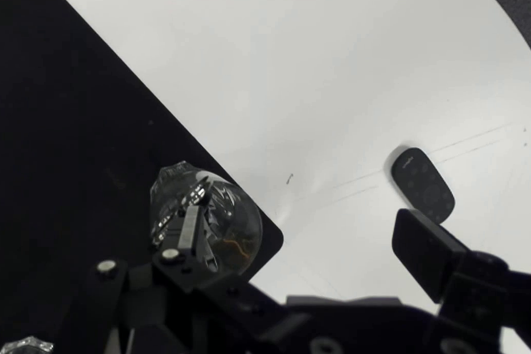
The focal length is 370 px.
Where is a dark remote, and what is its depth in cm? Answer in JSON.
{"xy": [423, 184], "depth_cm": 47.0}
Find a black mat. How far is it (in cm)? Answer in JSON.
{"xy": [9, 121], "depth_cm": 31.8}
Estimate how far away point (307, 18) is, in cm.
37.8
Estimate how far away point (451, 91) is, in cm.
45.6
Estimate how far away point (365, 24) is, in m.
0.399
